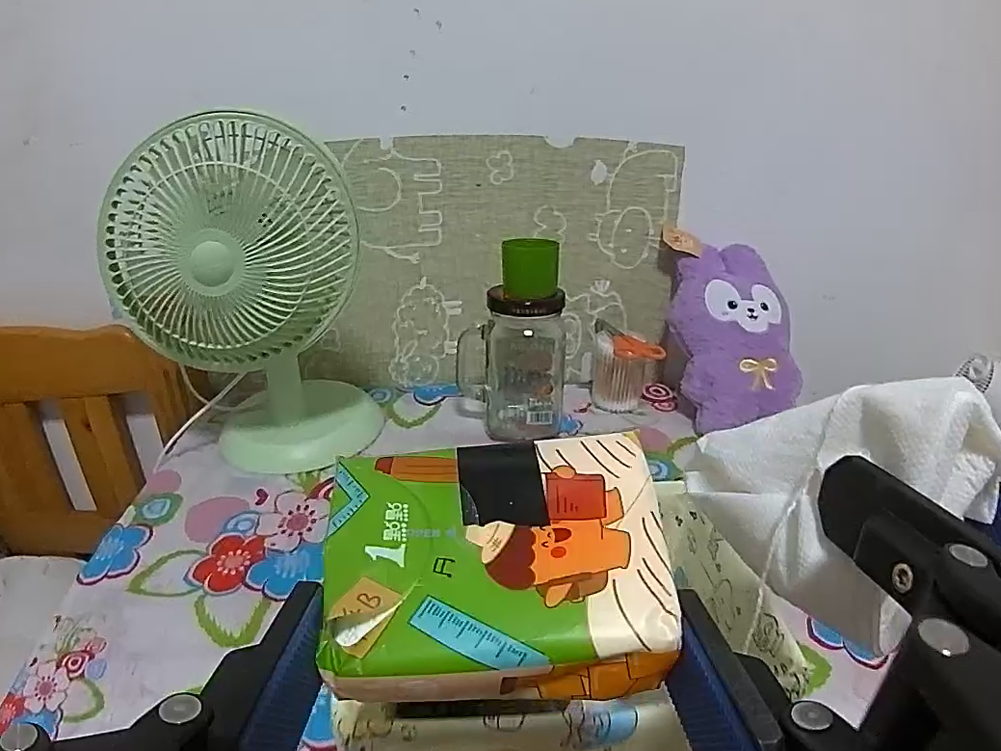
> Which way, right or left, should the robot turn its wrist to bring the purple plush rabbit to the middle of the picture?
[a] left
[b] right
b
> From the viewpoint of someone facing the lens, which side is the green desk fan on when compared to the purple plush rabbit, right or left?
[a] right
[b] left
a
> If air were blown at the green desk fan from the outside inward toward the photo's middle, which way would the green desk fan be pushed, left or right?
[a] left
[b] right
b
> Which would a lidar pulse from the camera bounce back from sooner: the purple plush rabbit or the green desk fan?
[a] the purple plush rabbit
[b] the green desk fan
b
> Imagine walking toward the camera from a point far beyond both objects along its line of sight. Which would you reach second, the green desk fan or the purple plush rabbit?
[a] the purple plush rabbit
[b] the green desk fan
b
